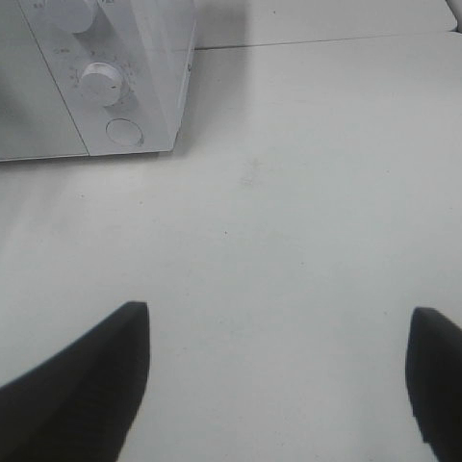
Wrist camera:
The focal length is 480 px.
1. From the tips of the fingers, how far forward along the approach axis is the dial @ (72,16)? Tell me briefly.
Still 334 mm.
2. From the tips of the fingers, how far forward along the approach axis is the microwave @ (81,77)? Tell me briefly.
Still 374 mm.
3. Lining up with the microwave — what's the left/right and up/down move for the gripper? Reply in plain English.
182 mm to the left and 29 mm up in the end effector's frame.
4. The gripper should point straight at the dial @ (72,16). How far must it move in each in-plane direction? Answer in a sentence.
That's 167 mm to the left and 81 mm up.
